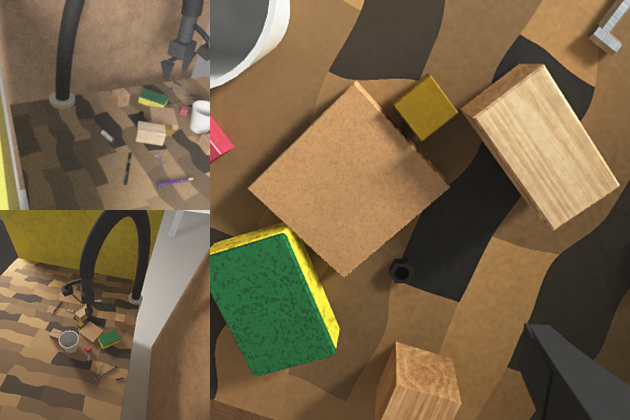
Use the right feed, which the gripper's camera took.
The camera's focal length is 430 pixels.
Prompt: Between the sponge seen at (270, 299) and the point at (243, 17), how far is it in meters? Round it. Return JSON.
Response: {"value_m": 0.18}

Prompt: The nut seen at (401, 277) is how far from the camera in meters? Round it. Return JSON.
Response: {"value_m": 0.32}

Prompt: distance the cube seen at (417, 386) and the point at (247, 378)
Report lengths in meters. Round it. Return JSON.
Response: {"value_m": 0.14}

